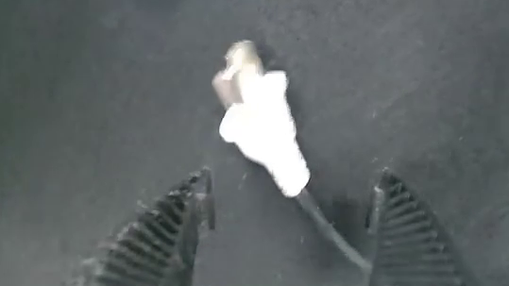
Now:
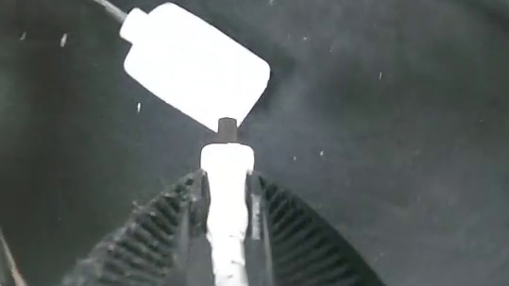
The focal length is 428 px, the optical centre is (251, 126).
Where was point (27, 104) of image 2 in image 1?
out of view
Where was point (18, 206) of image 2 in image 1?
out of view
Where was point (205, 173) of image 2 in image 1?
moved
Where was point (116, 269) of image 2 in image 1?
on the gripper
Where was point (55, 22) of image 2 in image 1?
out of view
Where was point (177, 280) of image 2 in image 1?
on the gripper
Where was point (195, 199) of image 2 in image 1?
on the gripper
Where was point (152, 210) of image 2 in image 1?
on the gripper
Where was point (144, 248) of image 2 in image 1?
on the gripper
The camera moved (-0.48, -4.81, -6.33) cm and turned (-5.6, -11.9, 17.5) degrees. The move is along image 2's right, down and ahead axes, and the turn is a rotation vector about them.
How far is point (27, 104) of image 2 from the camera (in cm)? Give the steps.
In image 1: out of view, so can't triangulate
Depth: about 18.4 cm
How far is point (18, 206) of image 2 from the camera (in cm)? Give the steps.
In image 1: out of view, so can't triangulate
Depth: about 21.0 cm
